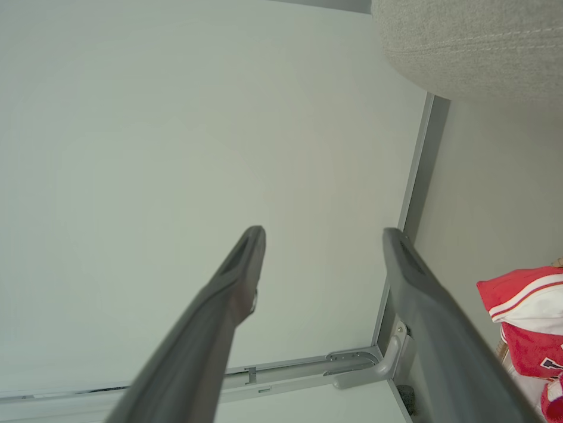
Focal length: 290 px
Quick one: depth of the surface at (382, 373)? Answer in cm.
Maybe 69.5cm.
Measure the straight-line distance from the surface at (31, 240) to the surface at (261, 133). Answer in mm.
Roughly 435mm in a straight line.
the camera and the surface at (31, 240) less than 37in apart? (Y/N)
Y.
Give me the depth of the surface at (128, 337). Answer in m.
It's 0.640m away.
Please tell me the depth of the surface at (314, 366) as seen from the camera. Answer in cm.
74.4cm.
